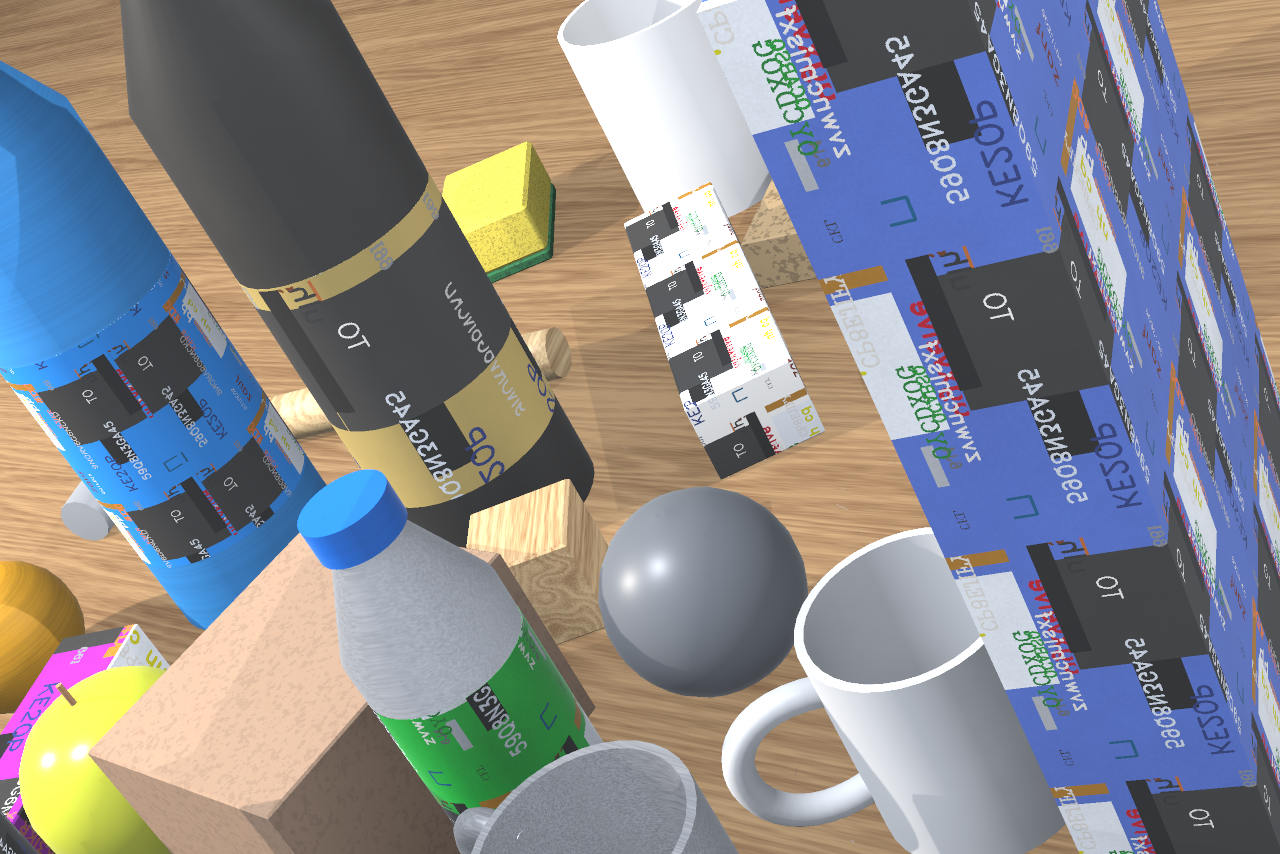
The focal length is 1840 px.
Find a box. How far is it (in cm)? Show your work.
Pixel: (720, 334)
Endpoints: (666, 353), (768, 306)
Apparent size = √((768 - 666)² + (353 - 306)²) = 112 px
Physical size ≈ 4.7 cm
Distance = focal length · physical size / apparent size = 1840 · 4.7 / 112 = 77.2 cm
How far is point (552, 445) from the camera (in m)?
0.775
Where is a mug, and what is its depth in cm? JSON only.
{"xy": [908, 732], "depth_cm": 51.3}
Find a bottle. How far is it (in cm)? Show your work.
Pixel: (439, 649)
Endpoints: (354, 683), (505, 588)
Apparent size = √((505 - 354)² + (683 - 588)²) = 178 px
Physical size ≈ 5.4 cm
Distance = focal length · physical size / apparent size = 1840 · 5.4 / 178 = 55.8 cm
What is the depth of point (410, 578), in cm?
54.3
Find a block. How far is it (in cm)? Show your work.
Pixel: (548, 555)
Endpoints: (510, 500), (588, 633)
Apparent size = √((588 - 510)² + (633 - 500)²) = 154 px
Physical size ≈ 6.1 cm
Distance = focal length · physical size / apparent size = 1840 · 6.1 / 154 = 72.9 cm
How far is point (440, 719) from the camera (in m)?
0.554
